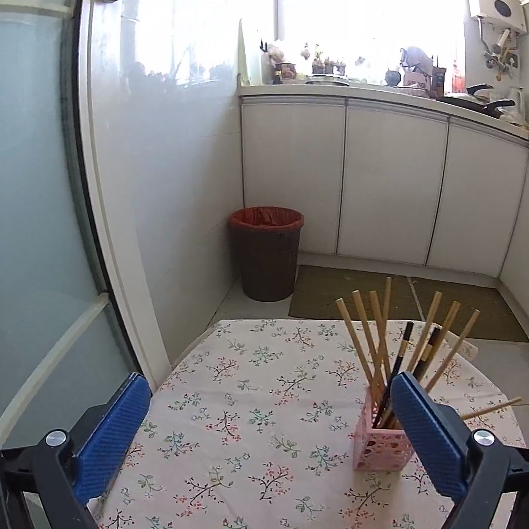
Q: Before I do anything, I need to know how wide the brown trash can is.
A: Around 0.232m across.
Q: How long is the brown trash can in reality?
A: Roughly 0.372m.
